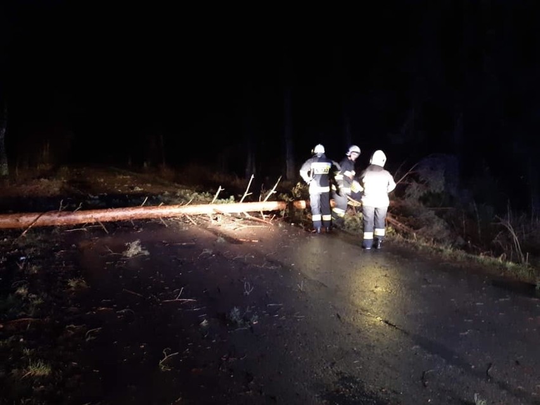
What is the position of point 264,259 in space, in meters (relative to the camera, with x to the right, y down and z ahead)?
(-0.08, 0.87, 7.09)

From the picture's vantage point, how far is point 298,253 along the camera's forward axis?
744 cm

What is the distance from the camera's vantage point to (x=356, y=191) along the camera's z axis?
26.8 ft

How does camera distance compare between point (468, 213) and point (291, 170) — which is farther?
point (291, 170)

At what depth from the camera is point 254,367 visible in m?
3.91

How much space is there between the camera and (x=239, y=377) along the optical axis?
3756 millimetres

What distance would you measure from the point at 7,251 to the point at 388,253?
594cm

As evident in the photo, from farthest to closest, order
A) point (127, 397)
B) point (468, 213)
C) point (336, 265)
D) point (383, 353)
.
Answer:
point (468, 213), point (336, 265), point (383, 353), point (127, 397)

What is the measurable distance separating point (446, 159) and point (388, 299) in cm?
844

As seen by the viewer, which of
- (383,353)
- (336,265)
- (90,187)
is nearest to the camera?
(383,353)

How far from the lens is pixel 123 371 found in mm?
3799

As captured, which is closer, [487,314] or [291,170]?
[487,314]

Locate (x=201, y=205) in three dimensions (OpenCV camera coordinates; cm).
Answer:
(-133, 6, 902)

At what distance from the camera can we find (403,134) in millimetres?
20703

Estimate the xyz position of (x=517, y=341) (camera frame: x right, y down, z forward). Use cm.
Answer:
(236, 133, 445)

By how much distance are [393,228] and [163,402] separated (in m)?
6.66

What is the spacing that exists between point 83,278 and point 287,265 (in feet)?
9.05

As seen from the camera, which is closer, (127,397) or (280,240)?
(127,397)

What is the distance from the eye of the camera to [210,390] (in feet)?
11.7

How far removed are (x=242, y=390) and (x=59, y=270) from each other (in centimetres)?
384

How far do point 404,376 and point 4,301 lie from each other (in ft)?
13.5

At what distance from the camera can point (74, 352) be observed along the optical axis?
405 cm

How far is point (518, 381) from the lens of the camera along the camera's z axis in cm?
375
